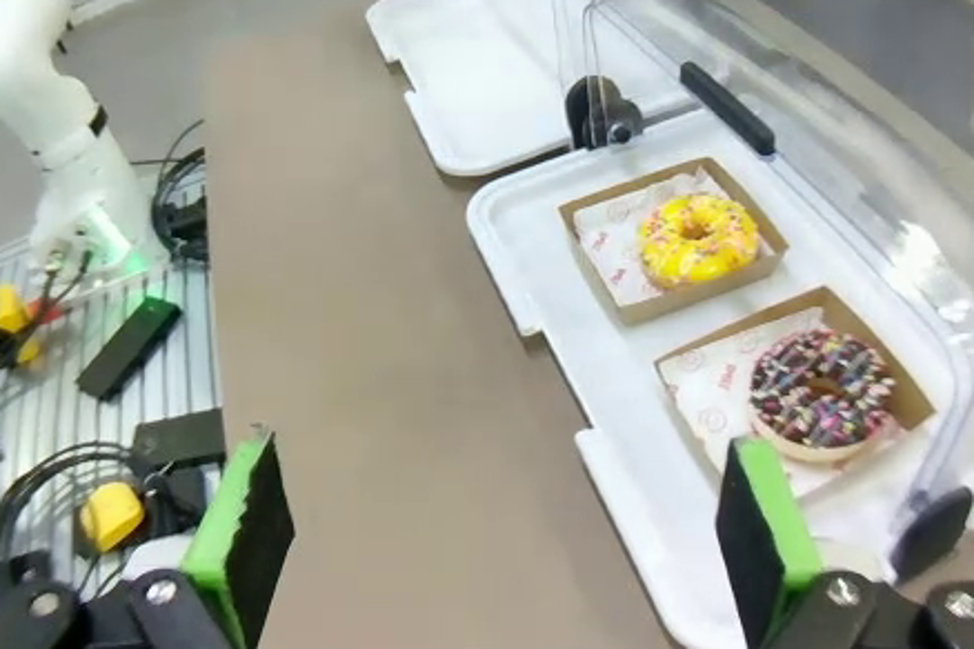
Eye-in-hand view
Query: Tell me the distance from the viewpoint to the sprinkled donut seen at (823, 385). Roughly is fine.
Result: approximately 46 cm
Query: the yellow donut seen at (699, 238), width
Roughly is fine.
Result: approximately 9 cm
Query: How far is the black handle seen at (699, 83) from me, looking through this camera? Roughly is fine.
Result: approximately 46 cm
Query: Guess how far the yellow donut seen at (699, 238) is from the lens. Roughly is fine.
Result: approximately 60 cm
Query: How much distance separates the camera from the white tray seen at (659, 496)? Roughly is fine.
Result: approximately 47 cm
